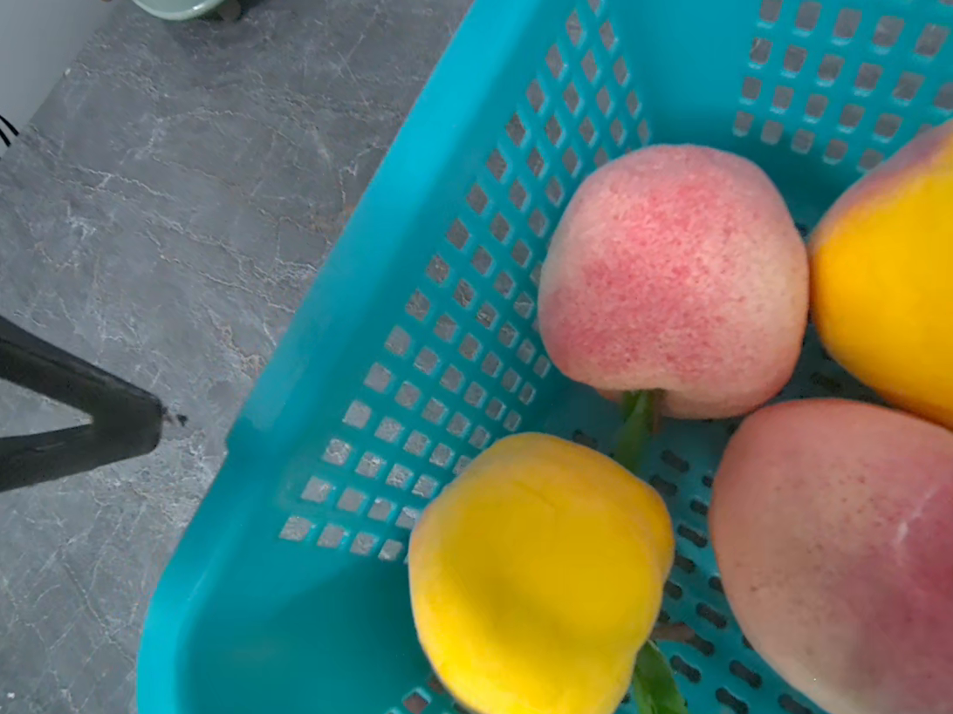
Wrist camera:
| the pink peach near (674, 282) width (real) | 6.9 centimetres |
